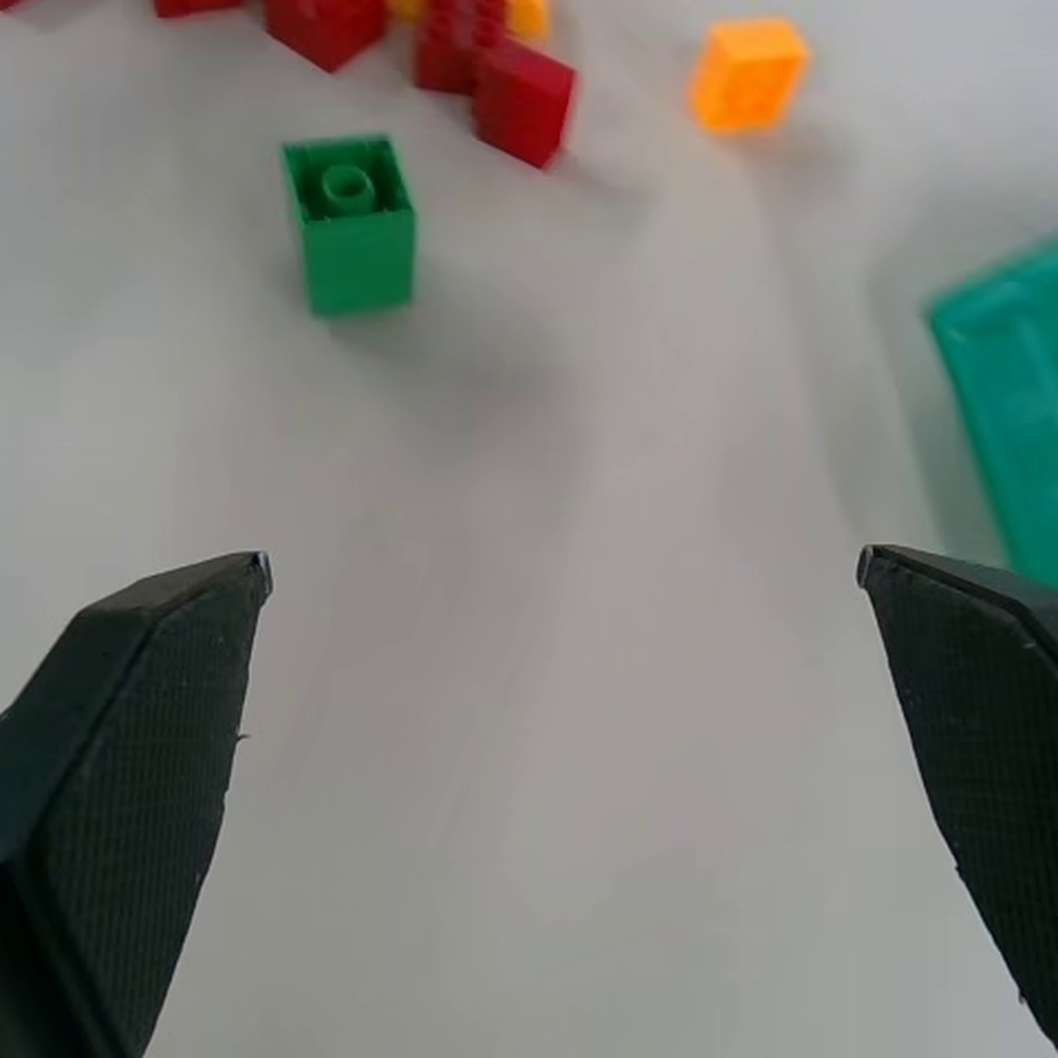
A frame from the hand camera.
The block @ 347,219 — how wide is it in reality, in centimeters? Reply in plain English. The physical width of the block @ 347,219 comes out to 3.1 centimeters.
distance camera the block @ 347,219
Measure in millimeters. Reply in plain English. Along the camera's viewing axis, the block @ 347,219 is 232 millimeters out.
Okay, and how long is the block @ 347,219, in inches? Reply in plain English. The length of the block @ 347,219 is about 1.9 inches.
